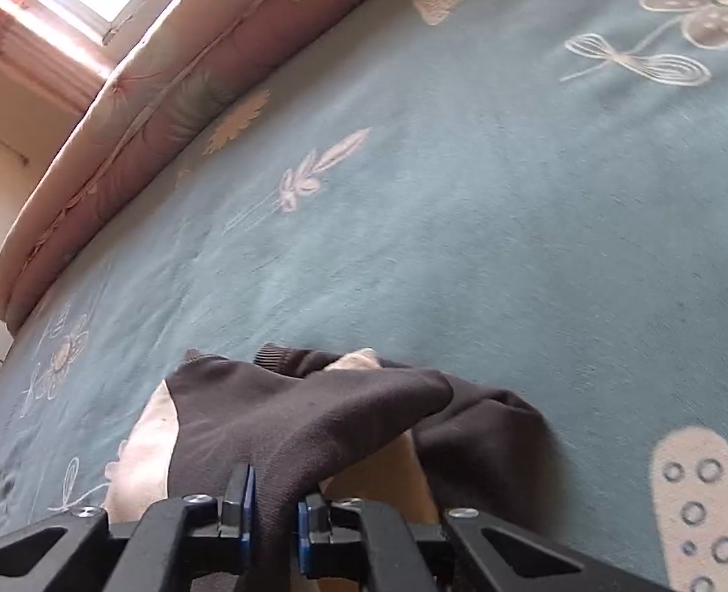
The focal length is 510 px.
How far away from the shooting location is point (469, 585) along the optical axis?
73 mm

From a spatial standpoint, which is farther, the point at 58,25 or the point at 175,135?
the point at 58,25

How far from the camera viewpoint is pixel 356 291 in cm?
32.6

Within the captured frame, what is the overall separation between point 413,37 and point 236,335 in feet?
1.24

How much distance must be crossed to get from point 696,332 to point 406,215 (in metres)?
0.20

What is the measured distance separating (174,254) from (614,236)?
52.4 cm

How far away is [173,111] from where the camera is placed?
911 millimetres

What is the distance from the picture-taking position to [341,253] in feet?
1.19

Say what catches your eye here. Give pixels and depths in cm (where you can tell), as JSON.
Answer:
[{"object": "blue bedspread", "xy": [462, 214], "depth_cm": 30.1}, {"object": "garment", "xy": [324, 415]}, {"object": "folded floral quilt", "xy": [178, 84], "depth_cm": 88.5}]

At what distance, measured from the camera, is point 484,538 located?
0.08 m

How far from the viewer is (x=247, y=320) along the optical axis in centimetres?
40.0

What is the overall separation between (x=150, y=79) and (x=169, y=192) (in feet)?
0.89

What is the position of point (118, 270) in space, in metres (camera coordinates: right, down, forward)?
(-0.390, -0.049, 0.762)

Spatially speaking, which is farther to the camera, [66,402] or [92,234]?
[92,234]

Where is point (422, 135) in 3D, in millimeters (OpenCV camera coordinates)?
(48, -124, 385)

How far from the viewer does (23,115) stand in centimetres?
220.5

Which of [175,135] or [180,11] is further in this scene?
[175,135]

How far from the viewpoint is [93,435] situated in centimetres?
46.8
